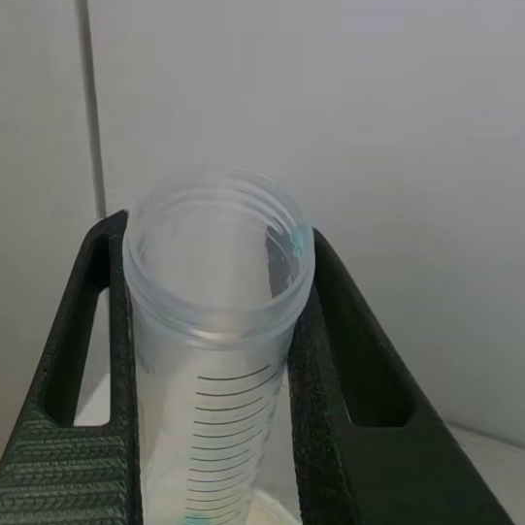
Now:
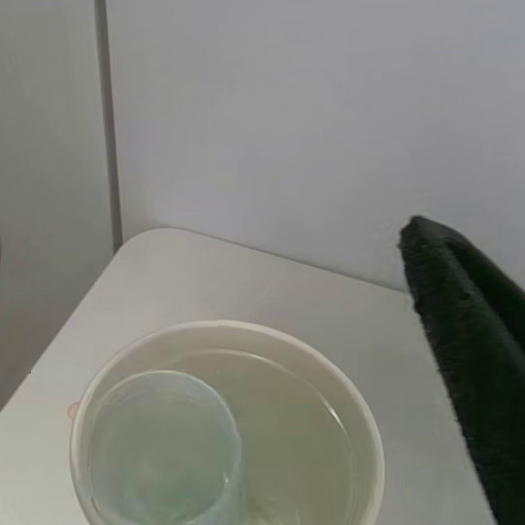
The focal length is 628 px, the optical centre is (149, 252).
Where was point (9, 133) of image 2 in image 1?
[14, 239]
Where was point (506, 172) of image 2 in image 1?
[456, 303]
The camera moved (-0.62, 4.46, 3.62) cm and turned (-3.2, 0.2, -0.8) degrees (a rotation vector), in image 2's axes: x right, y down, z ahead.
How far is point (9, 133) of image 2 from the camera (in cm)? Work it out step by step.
In image 1: (14, 239)
Lens distortion: small
With the camera's turn undone = (14, 239) rotated by (3.2, -0.2, 0.8) degrees = (12, 202)
Shift in y = 202 − 133 = 69 px
Pixels from centre = 202 − 252 = -50 px
Depth = (focal length × move down − pixels from centre × move ahead) / shift = (628 × 4.46 − (-50) × 3.62) / 69 = (2800.88 − (-181)) / 69 = 2981.88 / 69 = 43.2 cm
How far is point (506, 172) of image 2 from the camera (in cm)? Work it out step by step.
In image 1: (456, 303)
Lens distortion: small
With the camera's turn undone = (456, 303) rotated by (3.2, -0.2, 0.8) degrees = (452, 272)
Shift in y = 272 − 172 = 100 px
Pixels from centre = 272 − 252 = 20 px
Depth = (focal length × move down − pixels from centre × move ahead) / shift = (628 × 4.46 − 20 × 3.62) / 100 = (2800.88 − 72.4) / 100 = 2728.48 / 100 = 27.3 cm
